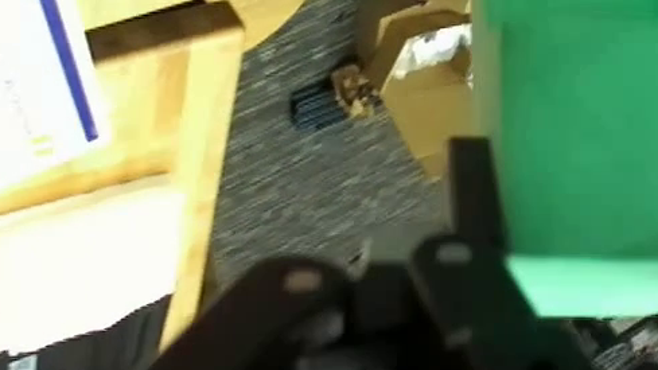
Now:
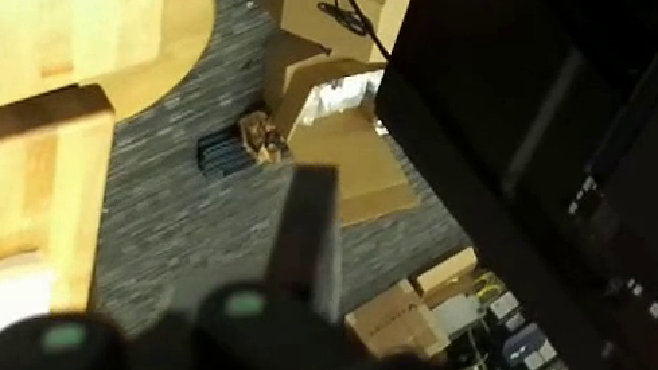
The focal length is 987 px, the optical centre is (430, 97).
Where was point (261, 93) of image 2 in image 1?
[354, 46]
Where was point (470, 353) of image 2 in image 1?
hidden
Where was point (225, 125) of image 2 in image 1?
[317, 79]
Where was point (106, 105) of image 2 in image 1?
[237, 22]
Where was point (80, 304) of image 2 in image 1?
[203, 233]
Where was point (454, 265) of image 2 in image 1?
hidden
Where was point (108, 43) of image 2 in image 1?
out of view
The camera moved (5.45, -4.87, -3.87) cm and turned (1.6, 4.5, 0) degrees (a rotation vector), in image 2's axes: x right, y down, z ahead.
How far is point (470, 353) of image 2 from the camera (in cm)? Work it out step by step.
Match in image 1: hidden, so can't triangulate
Depth by eye: about 382.3 cm
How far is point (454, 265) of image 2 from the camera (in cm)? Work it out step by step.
Match in image 1: hidden, so can't triangulate
Depth by eye: about 373.2 cm
